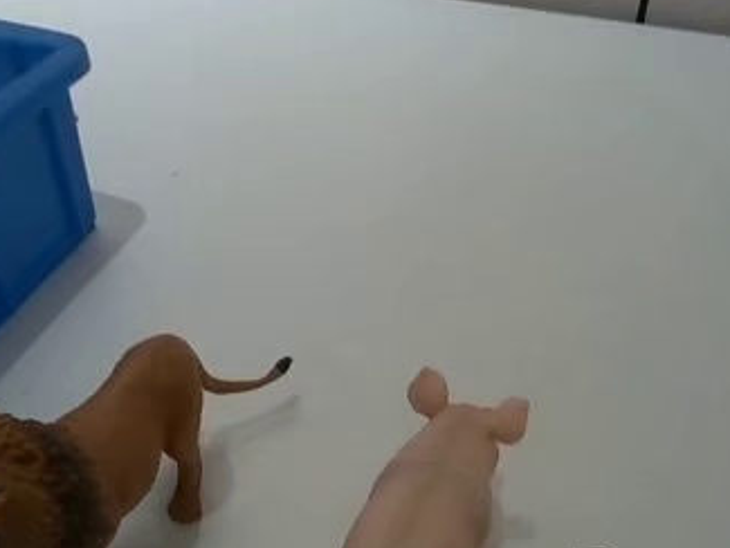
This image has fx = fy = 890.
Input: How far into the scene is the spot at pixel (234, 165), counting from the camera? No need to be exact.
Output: Roughly 39 centimeters.
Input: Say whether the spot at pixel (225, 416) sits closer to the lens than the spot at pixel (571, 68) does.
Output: Yes.
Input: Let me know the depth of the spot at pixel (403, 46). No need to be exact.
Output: Roughly 48 centimeters.
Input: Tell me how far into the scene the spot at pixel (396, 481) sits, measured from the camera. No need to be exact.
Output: Roughly 20 centimeters.
